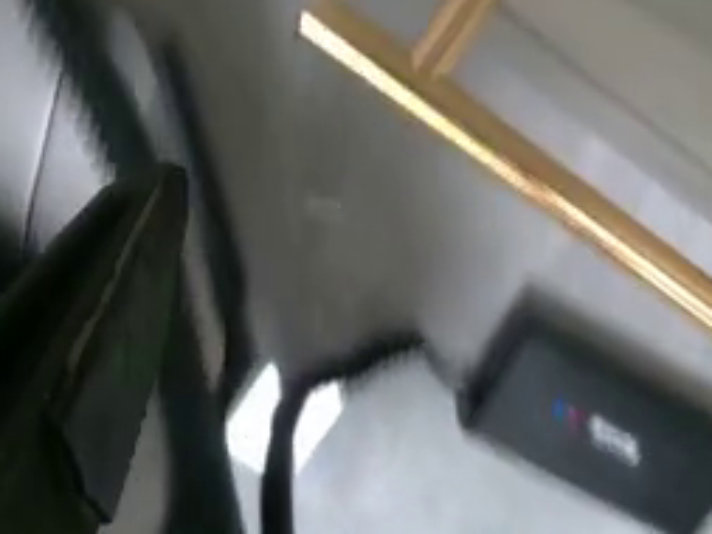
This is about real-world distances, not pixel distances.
Between the spot at (702, 501) and the spot at (431, 335), the distance is 26.4 cm.
The distance between the camera and the spot at (305, 215) comes out to 67.4 cm.
The distance between the lens and the spot at (431, 335) is 70.3 cm.
The spot at (702, 501) sits 72.8 cm from the camera.
The image puts the spot at (431, 363) at a depth of 71.2 cm.
The spot at (220, 29) lies at roughly 63.1 cm from the camera.
The distance from the camera to the spot at (246, 192) is 67.3 cm.
